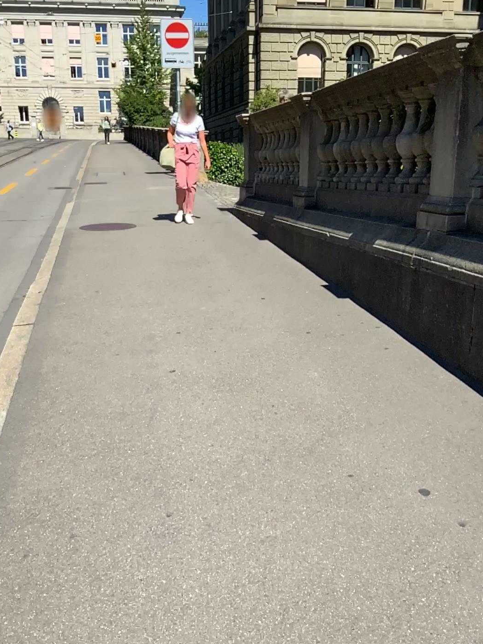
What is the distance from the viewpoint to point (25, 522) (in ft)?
8.43

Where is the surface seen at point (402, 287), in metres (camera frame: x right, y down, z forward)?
(1.03, -0.22, 4.76)

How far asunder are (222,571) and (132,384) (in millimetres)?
1716

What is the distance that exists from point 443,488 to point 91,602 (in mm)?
1359

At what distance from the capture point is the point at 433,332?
4.28 meters

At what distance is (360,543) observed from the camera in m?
2.39

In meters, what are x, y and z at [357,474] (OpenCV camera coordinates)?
(0.45, 0.60, 2.86)

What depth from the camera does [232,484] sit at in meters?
2.80

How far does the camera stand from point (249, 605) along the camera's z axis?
2094 millimetres

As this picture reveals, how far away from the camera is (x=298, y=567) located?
2268 mm

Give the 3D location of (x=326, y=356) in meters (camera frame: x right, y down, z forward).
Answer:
(0.48, 0.20, 4.19)

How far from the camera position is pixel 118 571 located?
89.5 inches

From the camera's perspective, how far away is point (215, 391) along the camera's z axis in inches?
147

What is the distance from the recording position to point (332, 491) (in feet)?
8.96
